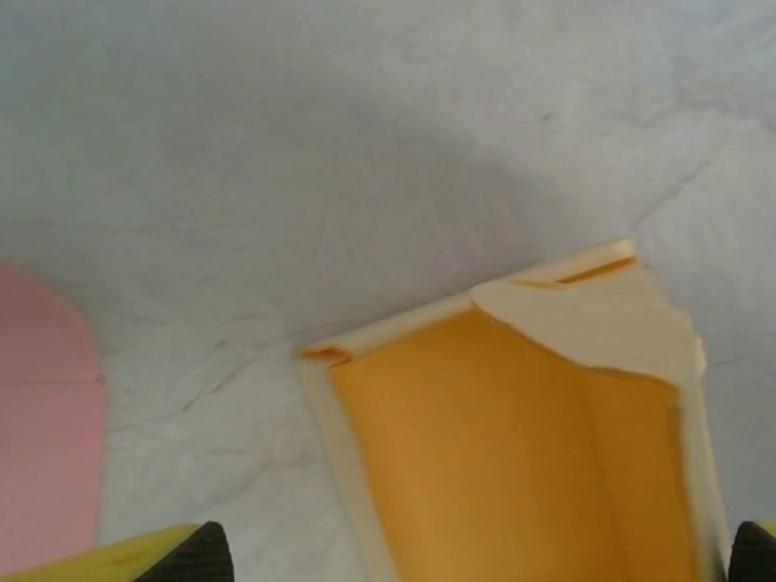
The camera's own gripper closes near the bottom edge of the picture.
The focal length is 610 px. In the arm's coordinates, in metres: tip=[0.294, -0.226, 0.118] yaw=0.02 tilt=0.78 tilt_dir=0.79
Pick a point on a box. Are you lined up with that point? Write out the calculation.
Box: at (512, 478)
Where the gripper would land, going straight down: (276, 466)
Error right in the image ~ 0.084 m
Error up in the image ~ -0.013 m
Image right, in the arm's axes = (cos(yaw), sin(yaw)) = (cos(0.02), sin(0.02)) = (1.000, 0.020)
Image up, in the arm's axes = (-sin(yaw), cos(yaw)) = (-0.020, 1.000)
Move = error right * image right + error up * image up = 0.084 * (1.000, 0.020) + (-0.013) * (-0.020, 1.000) = (0.084, -0.011) m
Target = tip + move = (0.294, -0.226) + (0.084, -0.011) = (0.378, -0.237) m
Distance to move = sqrt(0.084**2 + (-0.011)**2) = 0.085 m
Lined up (within 0.02 m)? 0.085 >= 0.02, so no
